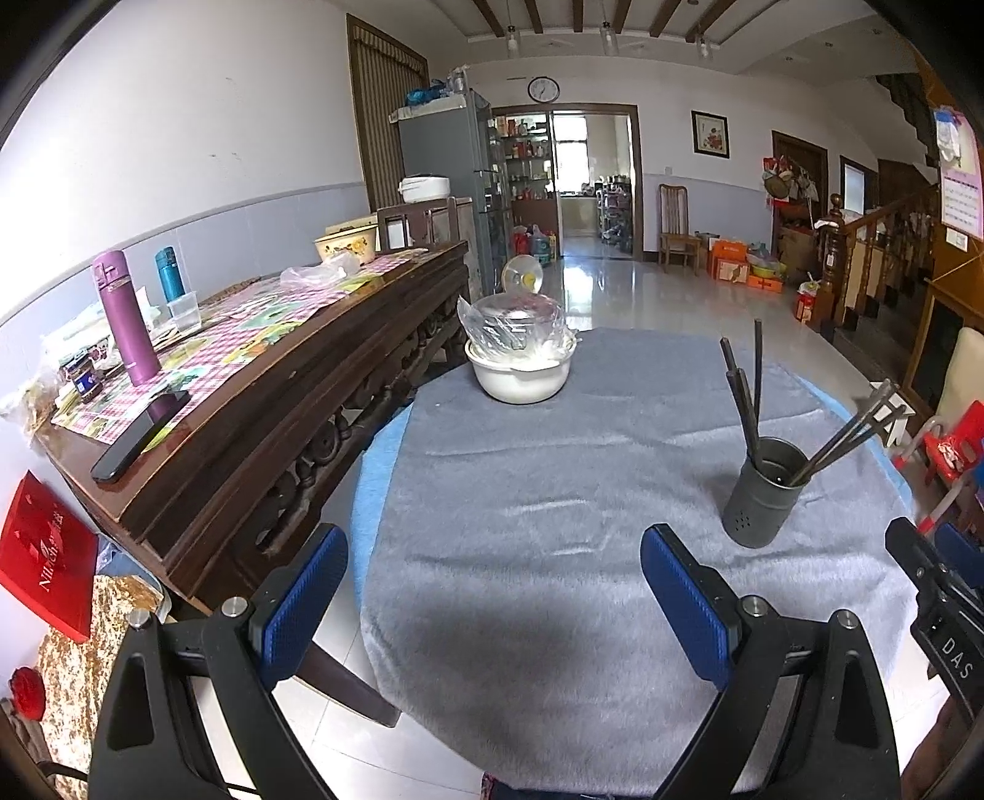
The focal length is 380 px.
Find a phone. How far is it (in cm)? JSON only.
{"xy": [169, 407], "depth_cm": 29.0}
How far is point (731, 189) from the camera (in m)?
3.242
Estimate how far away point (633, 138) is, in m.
3.264
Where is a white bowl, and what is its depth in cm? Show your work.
Pixel: (517, 387)
Opposite edges: (475, 373), (569, 372)
Size in the image = sqrt((569 - 475)^2 + (373 - 372)^2) = 94 px
Actual size ≈ 15.1 cm
Distance from the camera = focal length * actual size / size in the image = 380 * 15.1 / 94 = 61.0 cm
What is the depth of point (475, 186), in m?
2.460
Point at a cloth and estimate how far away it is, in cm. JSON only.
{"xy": [514, 626], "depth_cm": 30.9}
